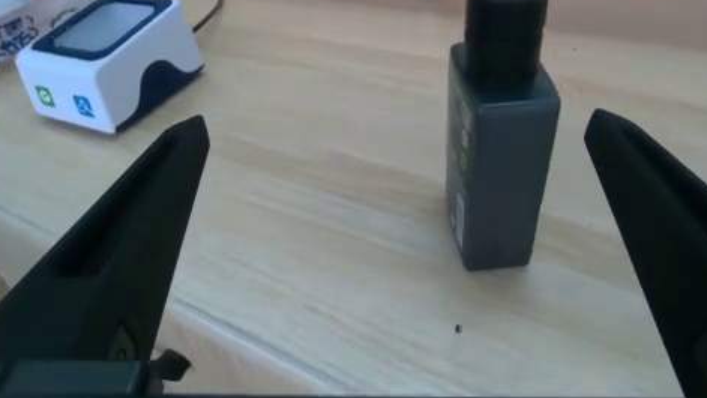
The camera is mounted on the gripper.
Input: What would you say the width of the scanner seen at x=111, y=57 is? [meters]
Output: I'd estimate 0.147 meters.
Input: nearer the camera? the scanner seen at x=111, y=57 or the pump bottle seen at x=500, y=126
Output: Going with the pump bottle.
